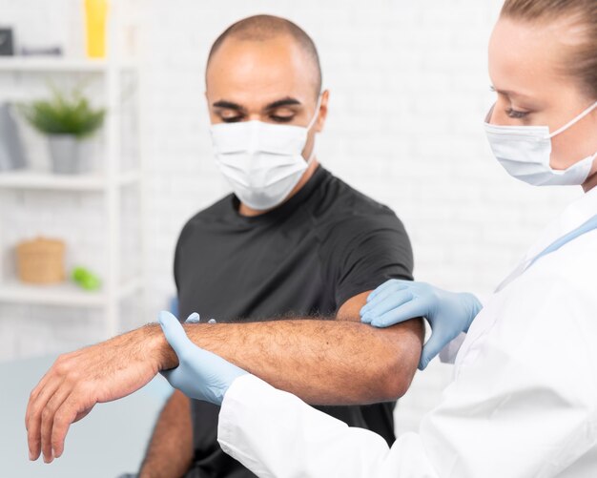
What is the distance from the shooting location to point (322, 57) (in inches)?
128

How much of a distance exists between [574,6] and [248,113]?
2.38 feet

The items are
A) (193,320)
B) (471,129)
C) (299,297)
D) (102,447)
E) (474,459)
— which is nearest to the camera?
(474,459)

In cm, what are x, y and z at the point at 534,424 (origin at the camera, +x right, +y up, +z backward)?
(25, -20, -87)

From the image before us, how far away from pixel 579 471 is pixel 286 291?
720 millimetres

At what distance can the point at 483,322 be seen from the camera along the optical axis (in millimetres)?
1080

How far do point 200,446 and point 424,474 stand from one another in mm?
785

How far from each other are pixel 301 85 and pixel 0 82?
2402 millimetres

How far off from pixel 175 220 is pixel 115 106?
56 cm

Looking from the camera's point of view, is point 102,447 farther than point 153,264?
No

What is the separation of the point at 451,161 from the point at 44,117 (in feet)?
5.41

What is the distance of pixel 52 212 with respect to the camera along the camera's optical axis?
3.64m

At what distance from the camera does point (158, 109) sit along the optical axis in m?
3.47

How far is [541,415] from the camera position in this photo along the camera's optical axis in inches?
34.3

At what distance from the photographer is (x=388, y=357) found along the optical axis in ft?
4.00

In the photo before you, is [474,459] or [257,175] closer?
[474,459]

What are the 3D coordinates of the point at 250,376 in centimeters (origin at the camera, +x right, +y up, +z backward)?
(-6, -18, -109)

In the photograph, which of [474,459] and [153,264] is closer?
[474,459]

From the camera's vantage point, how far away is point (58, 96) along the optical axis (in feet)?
10.8

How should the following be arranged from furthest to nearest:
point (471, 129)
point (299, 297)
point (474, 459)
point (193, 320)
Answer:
point (471, 129) > point (299, 297) > point (193, 320) > point (474, 459)

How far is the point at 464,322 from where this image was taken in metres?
1.38

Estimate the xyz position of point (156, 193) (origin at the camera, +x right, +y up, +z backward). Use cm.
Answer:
(-62, 20, -354)

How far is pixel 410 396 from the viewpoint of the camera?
337 centimetres
